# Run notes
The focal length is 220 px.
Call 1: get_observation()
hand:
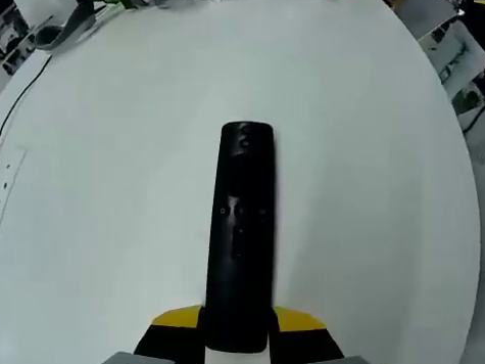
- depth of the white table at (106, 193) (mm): 151
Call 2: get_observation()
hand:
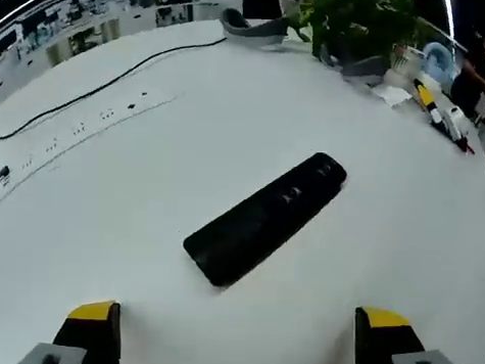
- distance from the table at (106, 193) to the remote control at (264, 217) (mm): 134
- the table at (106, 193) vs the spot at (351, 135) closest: table at (106, 193)
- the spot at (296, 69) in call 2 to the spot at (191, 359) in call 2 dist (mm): 454
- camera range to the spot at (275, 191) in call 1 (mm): 148
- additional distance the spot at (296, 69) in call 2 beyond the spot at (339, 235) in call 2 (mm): 216
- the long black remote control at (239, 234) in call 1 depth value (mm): 115
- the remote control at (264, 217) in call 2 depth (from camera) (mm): 147
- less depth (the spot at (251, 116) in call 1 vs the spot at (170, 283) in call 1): spot at (170, 283) in call 1
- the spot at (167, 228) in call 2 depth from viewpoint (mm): 148
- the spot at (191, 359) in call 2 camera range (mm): 94
